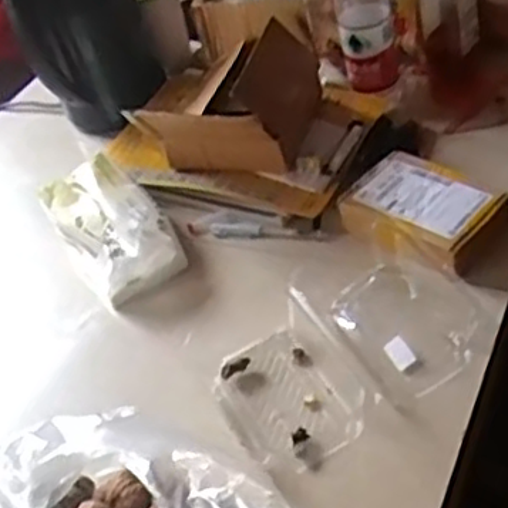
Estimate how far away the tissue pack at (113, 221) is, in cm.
91.3
